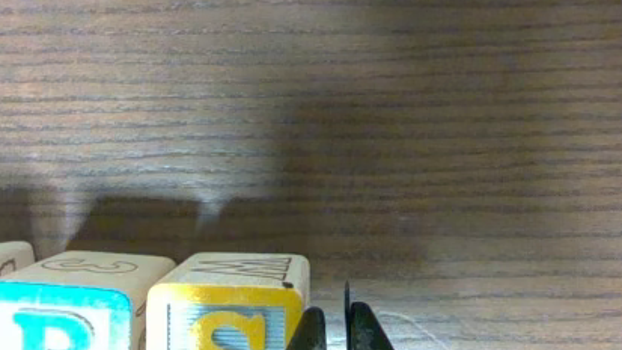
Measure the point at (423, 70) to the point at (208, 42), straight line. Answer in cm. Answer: Roughly 5.3 cm
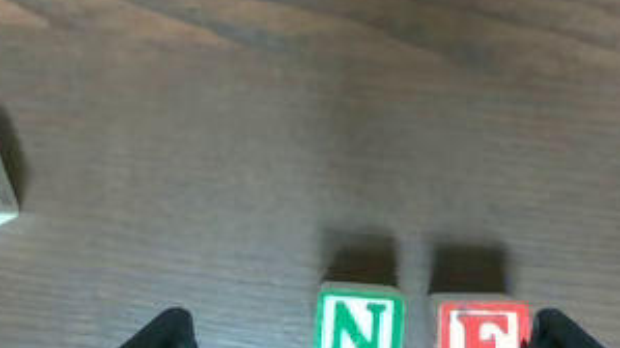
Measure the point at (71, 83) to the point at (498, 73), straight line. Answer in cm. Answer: Roughly 17.0 cm
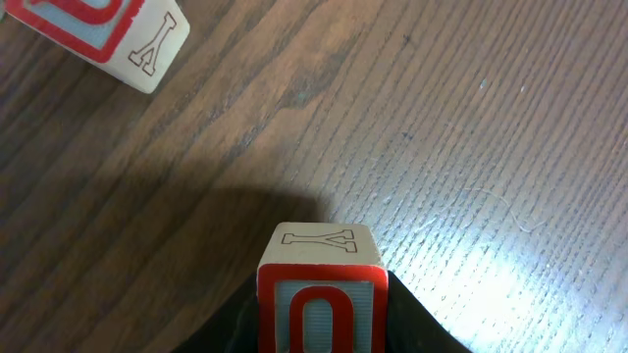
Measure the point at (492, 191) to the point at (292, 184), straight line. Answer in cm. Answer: Roughly 8.0 cm
